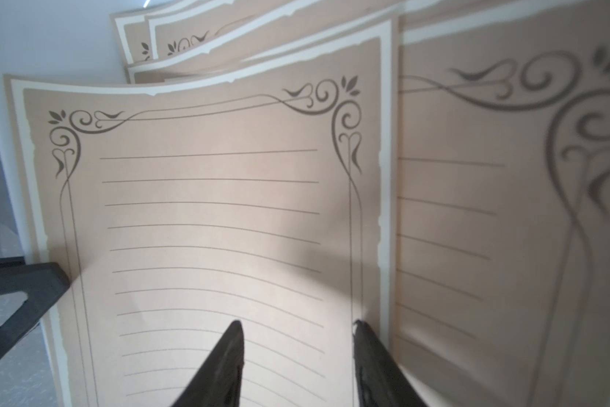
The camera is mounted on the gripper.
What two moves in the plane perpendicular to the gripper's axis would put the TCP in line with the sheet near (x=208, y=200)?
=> left 4.8 cm and up 2.5 cm
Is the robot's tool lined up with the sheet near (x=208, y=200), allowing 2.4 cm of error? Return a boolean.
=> false
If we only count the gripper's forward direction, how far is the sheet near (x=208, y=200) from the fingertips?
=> 5.2 cm
